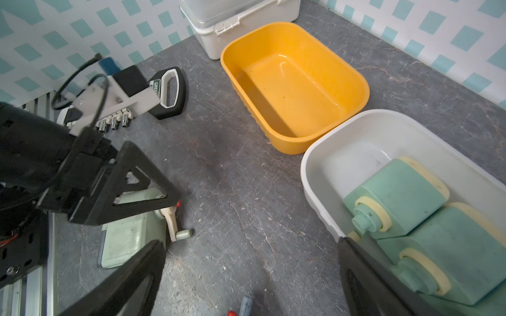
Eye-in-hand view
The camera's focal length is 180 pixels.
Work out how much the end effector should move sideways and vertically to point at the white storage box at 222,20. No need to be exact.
6 centimeters to the left, 15 centimeters up.
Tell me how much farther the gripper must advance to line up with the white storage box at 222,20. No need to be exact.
Around 38 centimeters.
